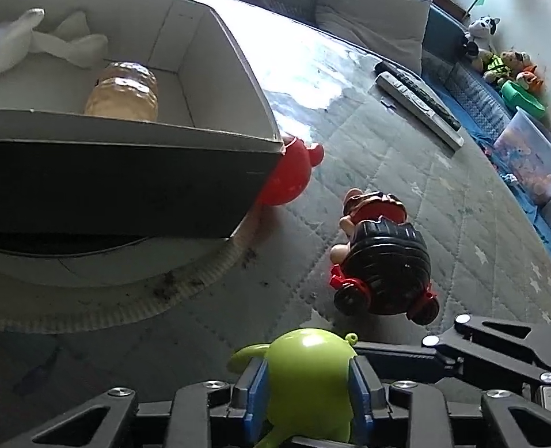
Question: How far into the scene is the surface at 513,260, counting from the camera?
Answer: approx. 44.6 cm

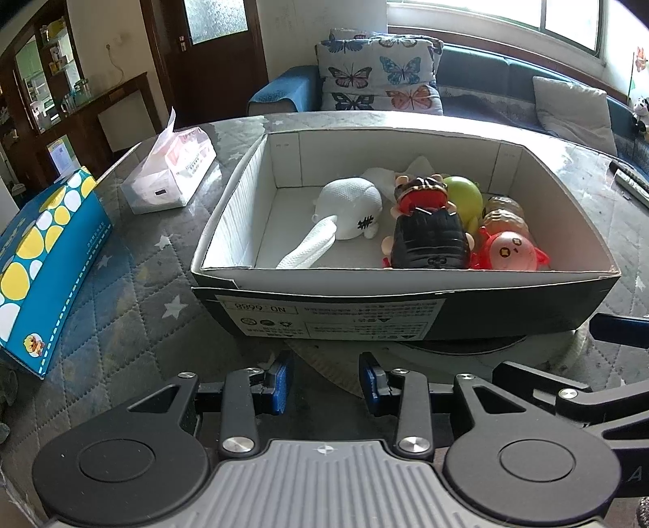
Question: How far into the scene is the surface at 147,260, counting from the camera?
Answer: approx. 27.5 cm

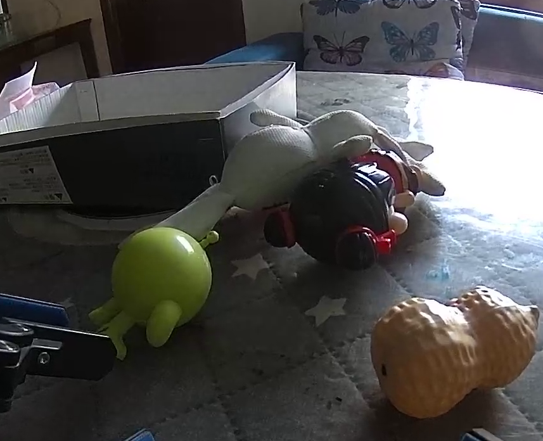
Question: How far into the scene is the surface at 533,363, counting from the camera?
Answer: approx. 18.6 cm

